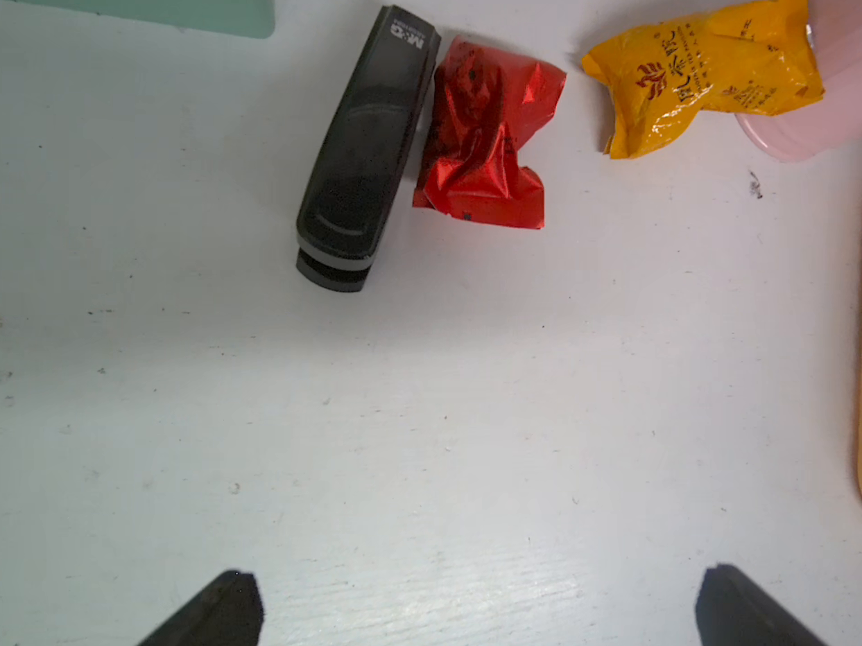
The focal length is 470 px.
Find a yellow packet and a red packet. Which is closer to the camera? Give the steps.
Yellow packet: at (728, 61), depth ≈ 21.5 cm
Red packet: at (497, 90), depth ≈ 18.6 cm
Compare the depths: 18.6 < 21.5
Closer: red packet
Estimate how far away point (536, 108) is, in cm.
19.6
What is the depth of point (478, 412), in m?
0.218
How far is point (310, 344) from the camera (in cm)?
19.7
